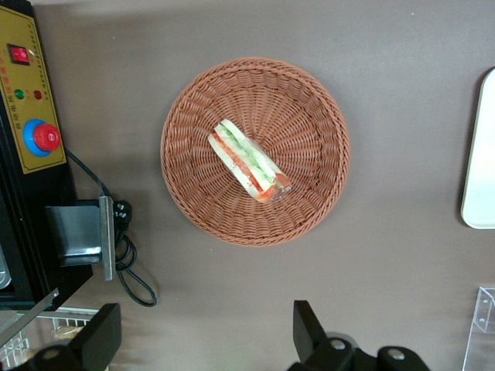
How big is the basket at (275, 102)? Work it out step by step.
Real span ≈ 29.1 cm
Edges: (188, 85), (322, 219)
Span in pixels = sqrt((322 - 188)^2 + (219 - 85)^2) = 190 px
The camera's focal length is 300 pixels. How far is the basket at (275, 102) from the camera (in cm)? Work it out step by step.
Distance from the camera = focal length * real span / span in pixels = 300 * 29.1 / 190 = 45.9 cm
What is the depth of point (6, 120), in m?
0.410
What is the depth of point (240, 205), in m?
0.528
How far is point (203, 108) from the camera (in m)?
0.489
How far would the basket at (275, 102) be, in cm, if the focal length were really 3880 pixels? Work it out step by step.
Distance from the camera = focal length * real span / span in pixels = 3880 * 29.1 / 190 = 594.3 cm
